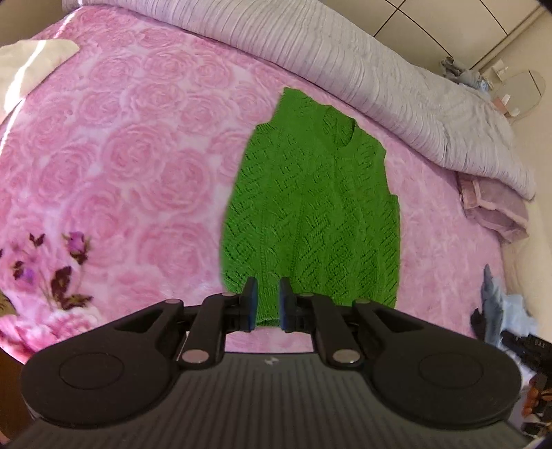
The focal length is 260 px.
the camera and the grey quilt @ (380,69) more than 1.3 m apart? No.
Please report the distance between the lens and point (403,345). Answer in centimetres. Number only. 6.1
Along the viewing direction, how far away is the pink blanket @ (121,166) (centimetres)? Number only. 36.5
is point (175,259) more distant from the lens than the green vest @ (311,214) No.
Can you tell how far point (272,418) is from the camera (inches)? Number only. 1.6
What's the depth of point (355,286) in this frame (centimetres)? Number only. 44.5
